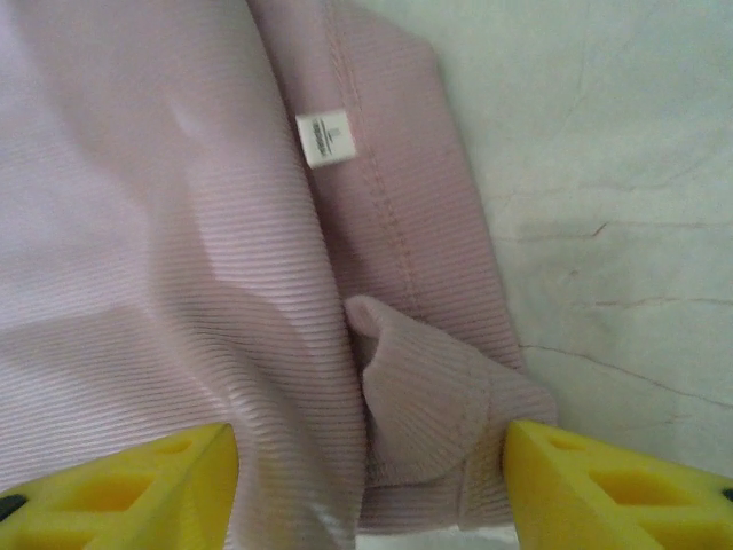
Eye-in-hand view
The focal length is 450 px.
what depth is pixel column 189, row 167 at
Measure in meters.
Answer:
0.111 meters
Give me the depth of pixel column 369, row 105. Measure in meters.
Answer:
0.108 meters
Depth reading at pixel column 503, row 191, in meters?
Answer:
0.105 meters
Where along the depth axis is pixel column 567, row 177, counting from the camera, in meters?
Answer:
0.100 meters
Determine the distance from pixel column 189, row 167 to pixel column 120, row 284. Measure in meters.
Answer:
0.041 meters
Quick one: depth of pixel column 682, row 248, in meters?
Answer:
0.092 meters
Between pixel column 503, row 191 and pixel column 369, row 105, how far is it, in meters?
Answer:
0.038 meters
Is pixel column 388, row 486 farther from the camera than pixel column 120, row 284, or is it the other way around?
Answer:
pixel column 120, row 284
